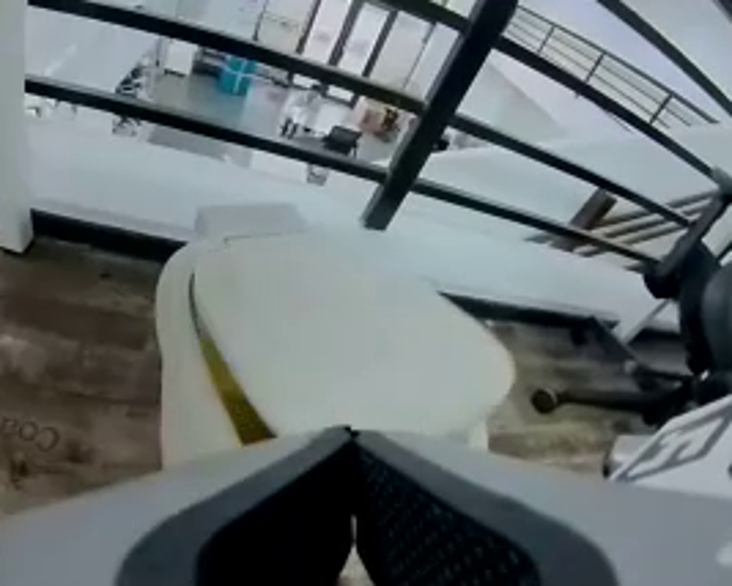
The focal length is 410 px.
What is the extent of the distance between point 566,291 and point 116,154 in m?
1.257

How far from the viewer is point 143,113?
66.9 cm

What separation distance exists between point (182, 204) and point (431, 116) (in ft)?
1.759

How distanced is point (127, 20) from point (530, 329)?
3.954 feet

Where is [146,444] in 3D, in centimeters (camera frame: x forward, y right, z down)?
(55.4, -31.5, 23.2)

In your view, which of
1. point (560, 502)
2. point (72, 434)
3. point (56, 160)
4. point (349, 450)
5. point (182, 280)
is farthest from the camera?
point (56, 160)

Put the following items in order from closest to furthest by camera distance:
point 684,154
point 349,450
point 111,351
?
point 349,450
point 111,351
point 684,154

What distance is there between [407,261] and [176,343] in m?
0.730

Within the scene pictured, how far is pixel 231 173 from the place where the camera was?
2.985 ft

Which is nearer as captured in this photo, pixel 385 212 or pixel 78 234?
pixel 78 234

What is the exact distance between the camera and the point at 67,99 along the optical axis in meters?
0.611

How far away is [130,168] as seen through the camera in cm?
77.7

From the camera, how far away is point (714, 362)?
650mm

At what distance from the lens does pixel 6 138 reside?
0.472 meters

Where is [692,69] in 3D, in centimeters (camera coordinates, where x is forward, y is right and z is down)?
(75.4, 78.3, -49.5)

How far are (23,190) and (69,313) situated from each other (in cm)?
23.4

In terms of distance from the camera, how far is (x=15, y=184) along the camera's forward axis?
1.767ft

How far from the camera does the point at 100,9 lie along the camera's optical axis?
508 mm

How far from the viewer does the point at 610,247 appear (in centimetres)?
117.4

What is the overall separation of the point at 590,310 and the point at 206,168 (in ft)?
3.773

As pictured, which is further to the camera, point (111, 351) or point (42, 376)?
point (111, 351)

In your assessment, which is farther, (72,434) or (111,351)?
(111,351)

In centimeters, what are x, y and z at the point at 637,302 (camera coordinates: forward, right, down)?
(130.0, 92.4, 5.4)
